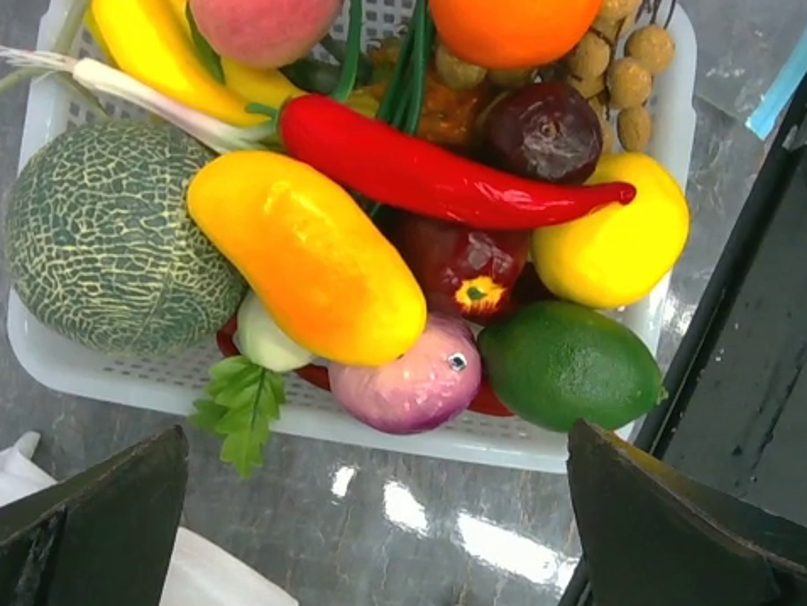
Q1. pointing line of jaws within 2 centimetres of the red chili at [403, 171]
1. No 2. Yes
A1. 1

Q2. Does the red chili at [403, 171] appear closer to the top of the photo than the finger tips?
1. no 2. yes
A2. 2

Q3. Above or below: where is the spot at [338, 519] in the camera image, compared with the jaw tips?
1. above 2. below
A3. 2

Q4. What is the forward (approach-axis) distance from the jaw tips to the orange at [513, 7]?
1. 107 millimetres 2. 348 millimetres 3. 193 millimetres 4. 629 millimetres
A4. 3

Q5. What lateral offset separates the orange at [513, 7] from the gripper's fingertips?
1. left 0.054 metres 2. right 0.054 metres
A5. 2

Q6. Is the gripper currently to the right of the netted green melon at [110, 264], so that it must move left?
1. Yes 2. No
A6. 1

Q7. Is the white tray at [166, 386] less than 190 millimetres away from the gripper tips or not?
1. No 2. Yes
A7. 1

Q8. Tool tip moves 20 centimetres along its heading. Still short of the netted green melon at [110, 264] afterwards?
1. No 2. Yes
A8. 1

